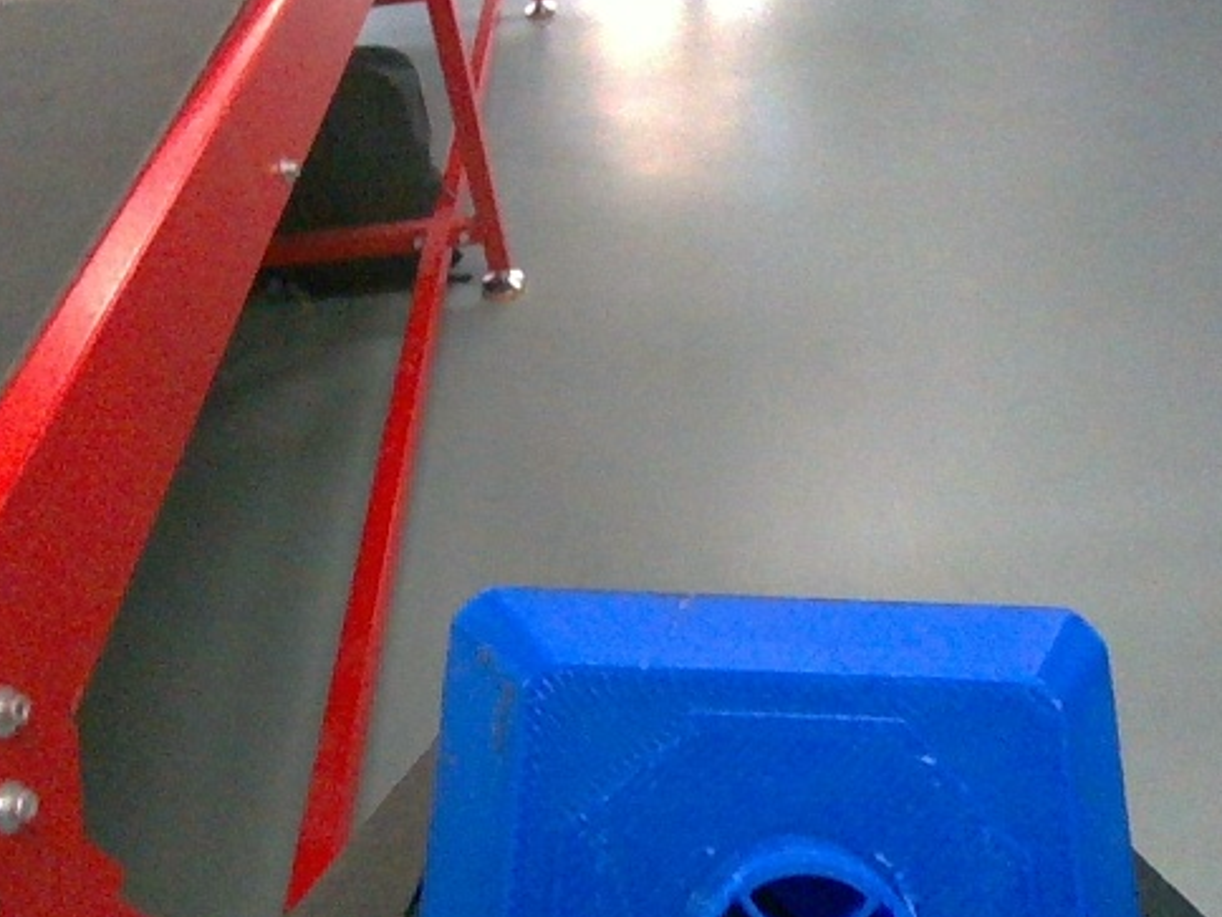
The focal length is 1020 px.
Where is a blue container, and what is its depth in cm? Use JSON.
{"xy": [751, 837], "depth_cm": 6.2}
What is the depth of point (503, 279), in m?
1.984
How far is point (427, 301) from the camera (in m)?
1.729
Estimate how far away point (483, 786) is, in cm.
6.3
